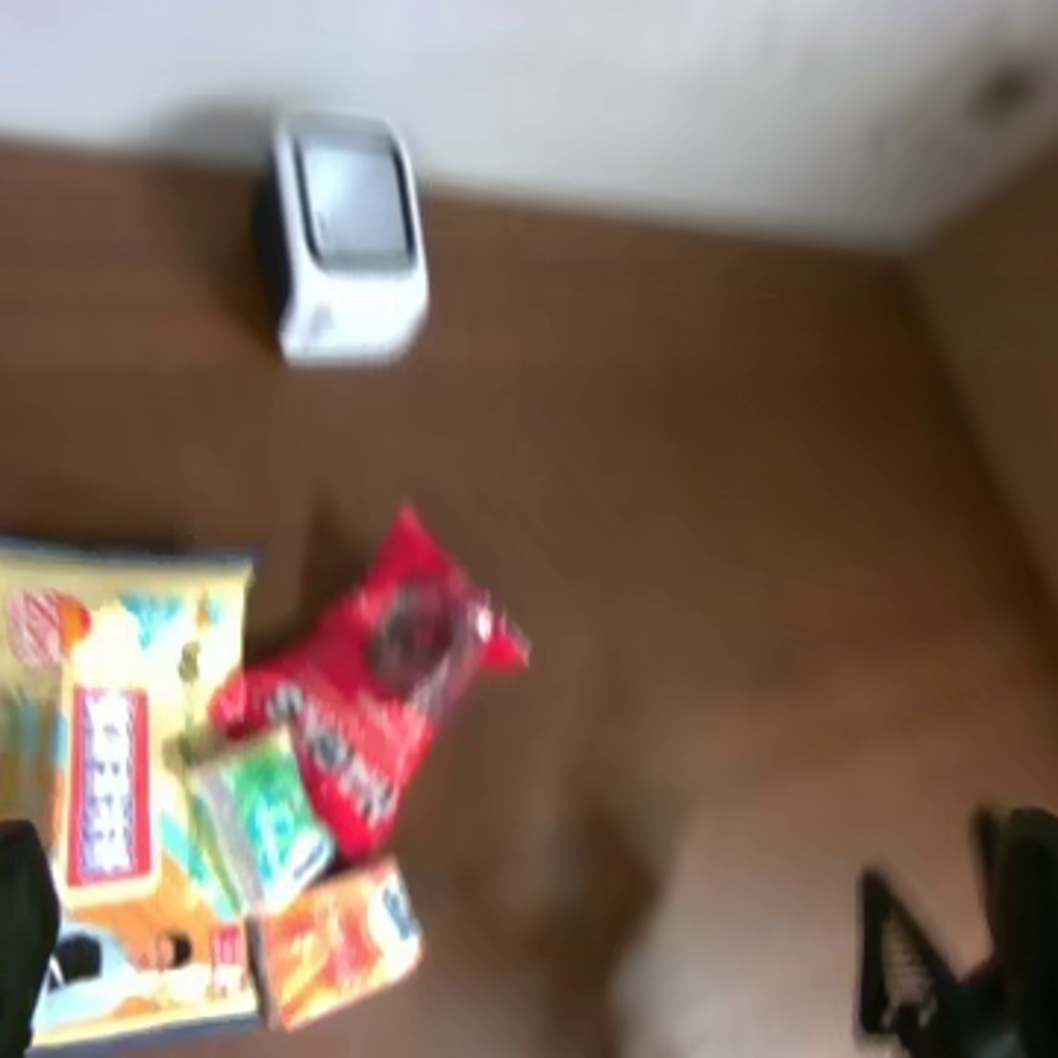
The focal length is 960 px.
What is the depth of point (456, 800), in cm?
54.1
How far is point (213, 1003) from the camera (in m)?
0.42
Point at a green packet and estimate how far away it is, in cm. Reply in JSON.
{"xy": [274, 841], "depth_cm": 43.4}
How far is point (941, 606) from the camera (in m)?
0.85
